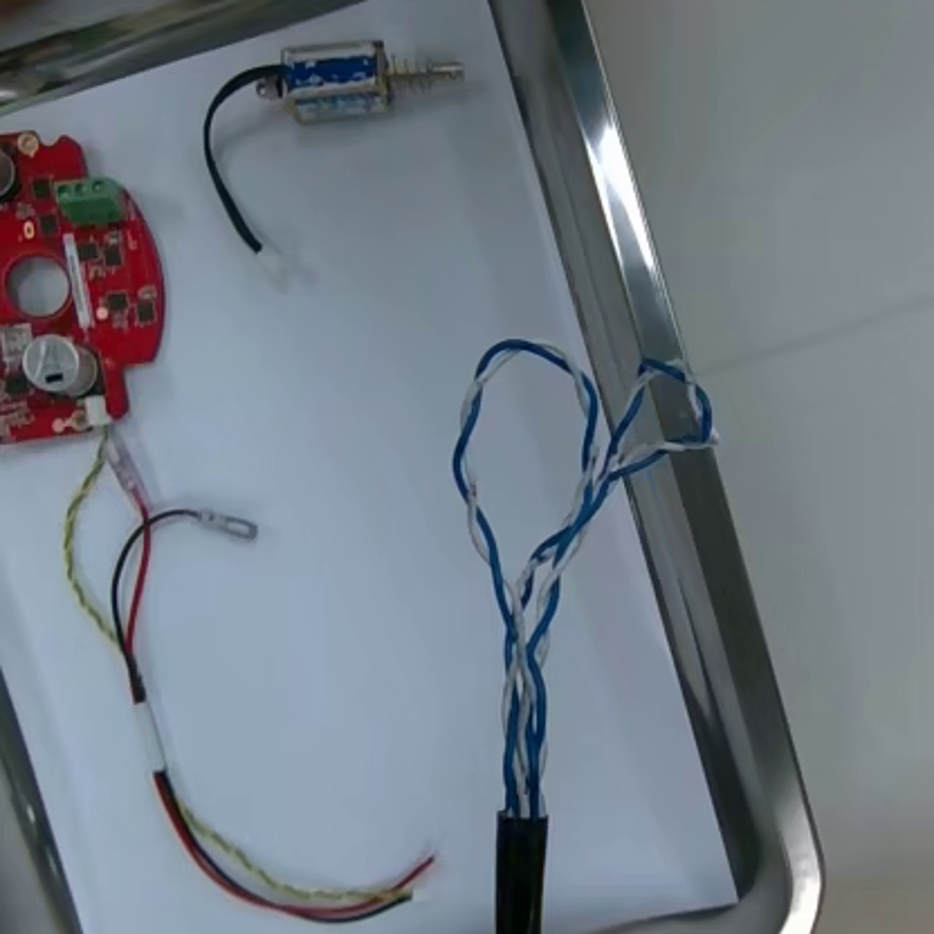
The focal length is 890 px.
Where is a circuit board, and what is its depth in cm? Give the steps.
Position in the image: (111, 281)
Edge pixels: (81, 151), (81, 432)
Size in the image = 432 - 151 = 281 px
Physical size ≈ 8.5 cm
Depth = focal length * physical size / size in the image = 890 * 8.5 / 281 = 26.9 cm
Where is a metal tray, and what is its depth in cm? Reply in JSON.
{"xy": [66, 3], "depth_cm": 25.2}
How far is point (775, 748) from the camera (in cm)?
25.6
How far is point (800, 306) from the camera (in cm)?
27.0
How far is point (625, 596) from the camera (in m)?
0.279
